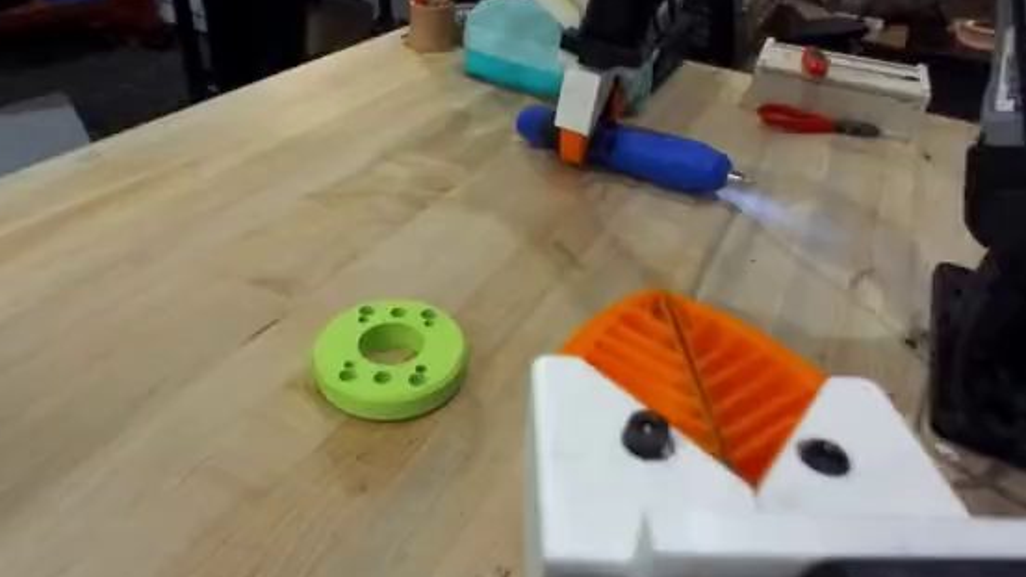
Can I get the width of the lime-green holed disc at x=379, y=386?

About 8.5 cm, judging by the image.

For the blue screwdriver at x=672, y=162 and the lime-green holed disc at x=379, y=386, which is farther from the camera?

That would be the blue screwdriver.

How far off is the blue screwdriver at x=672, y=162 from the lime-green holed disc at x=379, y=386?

The distance is about 33.8 cm.

